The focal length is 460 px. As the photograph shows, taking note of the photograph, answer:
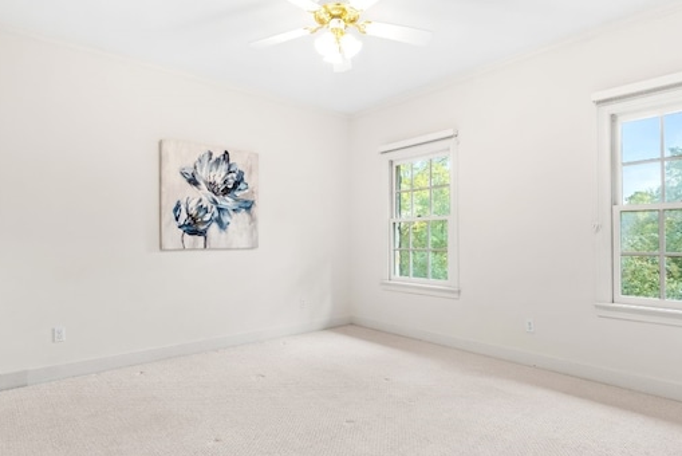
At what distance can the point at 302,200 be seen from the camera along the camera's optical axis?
4858mm

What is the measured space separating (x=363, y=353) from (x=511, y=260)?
1476 millimetres

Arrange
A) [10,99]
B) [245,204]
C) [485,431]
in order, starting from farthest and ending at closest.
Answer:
[245,204], [10,99], [485,431]

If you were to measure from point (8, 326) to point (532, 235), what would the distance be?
3.90m

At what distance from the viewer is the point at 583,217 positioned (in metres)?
3.40

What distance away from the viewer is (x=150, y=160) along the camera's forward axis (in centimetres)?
373

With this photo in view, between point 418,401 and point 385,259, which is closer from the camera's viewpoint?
point 418,401

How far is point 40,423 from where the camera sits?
97.2 inches

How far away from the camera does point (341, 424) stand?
2.53 metres

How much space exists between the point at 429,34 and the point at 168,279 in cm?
275

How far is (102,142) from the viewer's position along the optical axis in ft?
11.4

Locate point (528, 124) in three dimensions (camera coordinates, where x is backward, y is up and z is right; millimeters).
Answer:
(-3723, 826, 1489)

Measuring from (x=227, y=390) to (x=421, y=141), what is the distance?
286 cm

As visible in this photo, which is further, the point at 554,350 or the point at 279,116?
the point at 279,116

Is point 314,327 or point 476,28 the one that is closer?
point 476,28

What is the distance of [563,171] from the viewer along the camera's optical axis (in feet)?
11.5

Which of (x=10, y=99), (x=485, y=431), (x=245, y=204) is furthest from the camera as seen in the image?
(x=245, y=204)

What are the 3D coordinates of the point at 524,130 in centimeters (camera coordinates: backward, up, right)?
(-375, 78, 147)

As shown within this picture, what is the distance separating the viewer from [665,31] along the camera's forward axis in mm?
3024

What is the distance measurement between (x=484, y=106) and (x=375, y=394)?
8.44 feet

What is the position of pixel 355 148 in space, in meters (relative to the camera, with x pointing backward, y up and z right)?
(-5.27, 0.91, 0.16)

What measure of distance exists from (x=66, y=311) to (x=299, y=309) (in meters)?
2.21

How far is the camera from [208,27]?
3154 mm
